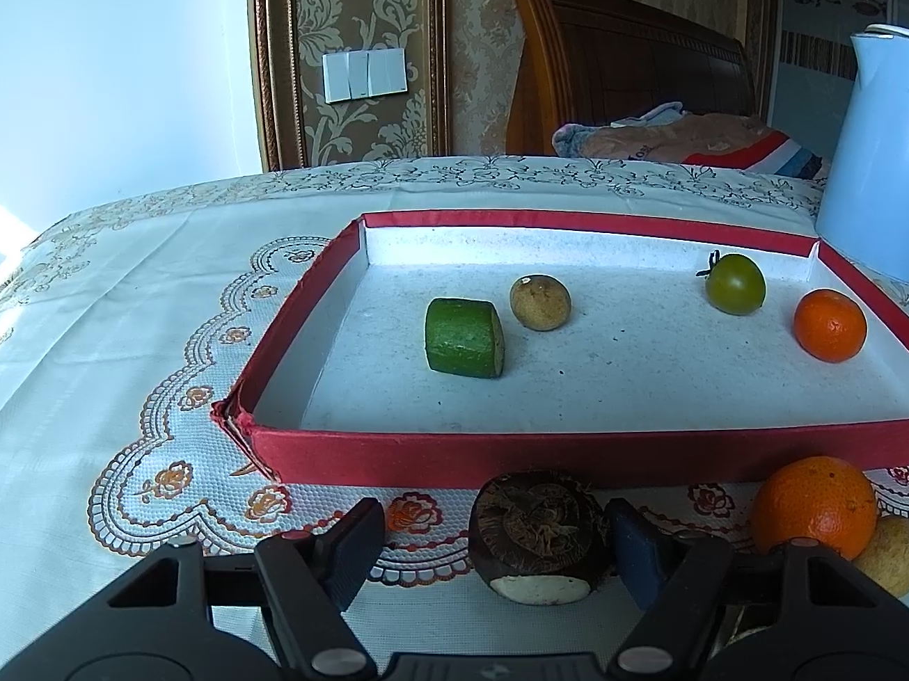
- Dragging the small orange at <830, 325> to the left in the image: away from the centre or toward the centre?
- Toward the centre.
- Measuring x from the photo's centre, increasing to the left, is the green tomato at <734, 283>'s horizontal error negative or positive?
- Negative.
